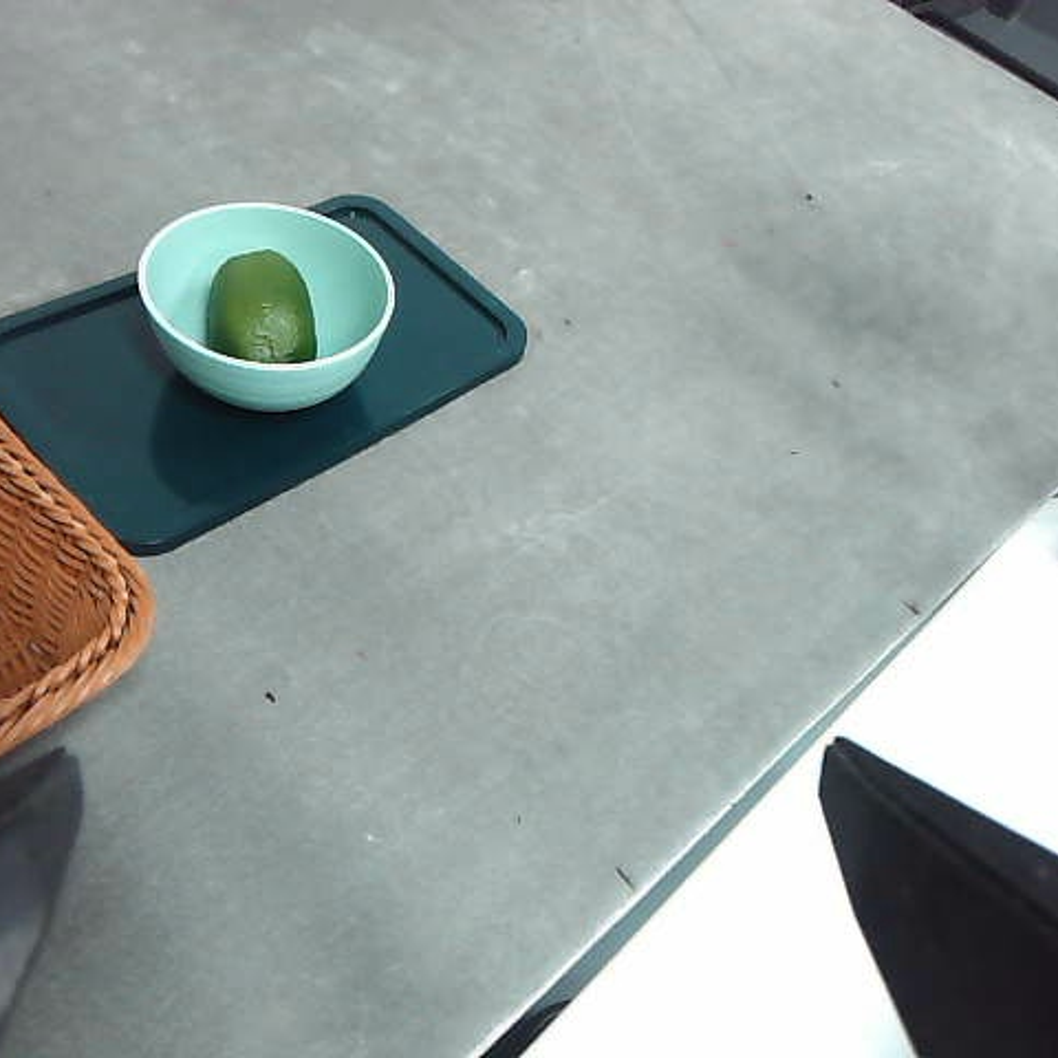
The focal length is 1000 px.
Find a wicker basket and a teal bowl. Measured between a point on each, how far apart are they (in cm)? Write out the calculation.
Wicker basket: pixel (1, 607), depth ≈ 40.4 cm
Teal bowl: pixel (347, 276), depth ≈ 51.9 cm
Offset across the image ≈ 20.6 cm
Depth offset = 51.9 − 40.4 = 11.5 cm
Distance = √(offset across the image² + depth offset²) = √(20.6² + 11.5²) = 23.6 cm
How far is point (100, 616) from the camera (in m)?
0.362
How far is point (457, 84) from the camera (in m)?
0.737
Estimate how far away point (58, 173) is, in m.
0.594
